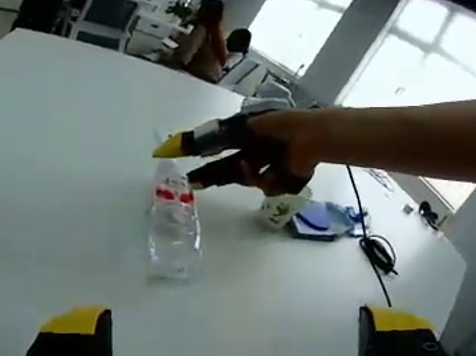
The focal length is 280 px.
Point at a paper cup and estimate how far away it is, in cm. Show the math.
Position in the image: (279, 209)
Edge pixels: (259, 216), (306, 204)
Apparent size = sqrt((306 - 259)^2 + (216 - 204)^2) = 49 px
True size: about 8.4 cm
Depth = focal length * true size / apparent size = 280 * 8.4 / 49 = 48.0 cm
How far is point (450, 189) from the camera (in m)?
1.94
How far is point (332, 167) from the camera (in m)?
1.07
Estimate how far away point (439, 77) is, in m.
2.03
